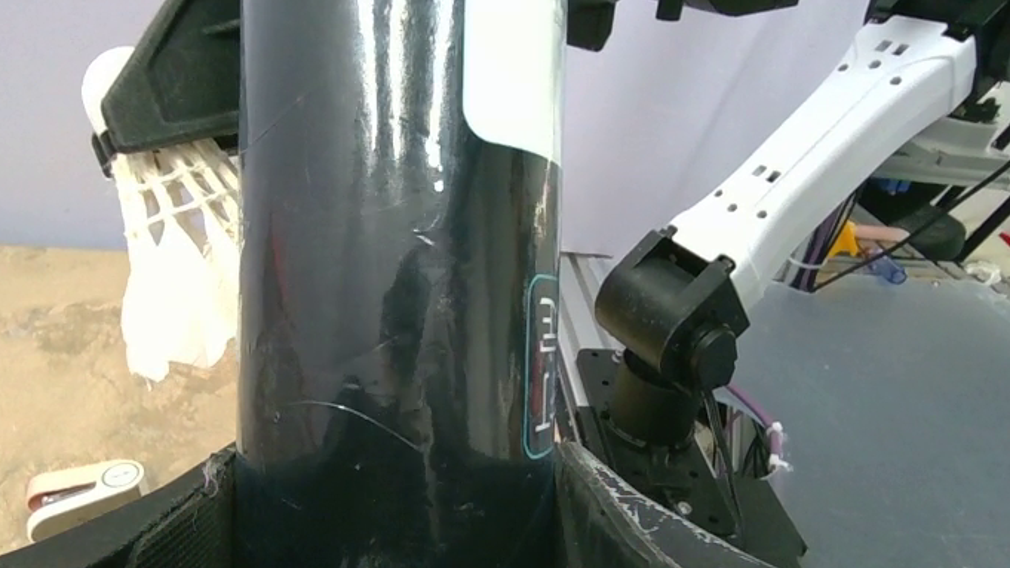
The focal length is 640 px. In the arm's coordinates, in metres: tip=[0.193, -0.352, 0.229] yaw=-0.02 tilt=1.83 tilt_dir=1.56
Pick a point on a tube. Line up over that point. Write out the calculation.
Tube: pixel (399, 80)
Where the gripper would land: (413, 457)
Error right in the picture ≈ -0.003 m
Error up in the picture ≈ -0.008 m, ignoring height (the point only appears above the landing spot because of the viewpoint)
Picture right, in the arm's axes = (cos(yaw), sin(yaw)) = (cos(-0.02), sin(-0.02)) = (1.000, -0.020)
Picture up, in the arm's axes = (-sin(yaw), cos(yaw)) = (0.020, 1.000)
Move = error right · picture right + error up · picture up = -0.003 · (1.000, -0.020) + (-0.008) · (0.020, 1.000) = (-0.003, -0.008) m
New position = tip + move = (0.193, -0.352) + (-0.003, -0.008) = (0.190, -0.360) m
Length of the move = √((-0.003)² + (-0.008)²) = 0.009 m
Lined up before moving (within 0.02 m)? 0.009 < 0.02, so yes
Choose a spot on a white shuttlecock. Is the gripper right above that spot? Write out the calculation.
White shuttlecock: pixel (177, 181)
Where the gripper would land: (413, 457)
Error right in the picture ≈ -0.062 m
Error up in the picture ≈ 0.048 m
Picture right, in the arm's axes = (cos(yaw), sin(yaw)) = (cos(-0.02), sin(-0.02)) = (1.000, -0.020)
Picture up, in the arm's axes = (-sin(yaw), cos(yaw)) = (0.020, 1.000)
Move = error right · picture right + error up · picture up = -0.062 · (1.000, -0.020) + 0.048 · (0.020, 1.000) = (-0.061, 0.049) m
New position = tip + move = (0.193, -0.352) + (-0.061, 0.049) = (0.132, -0.303) m
Length of the move = √((-0.061)² + 0.049²) = 0.078 m
Lined up (within 0.02 m)? 0.078 ≥ 0.02, so no
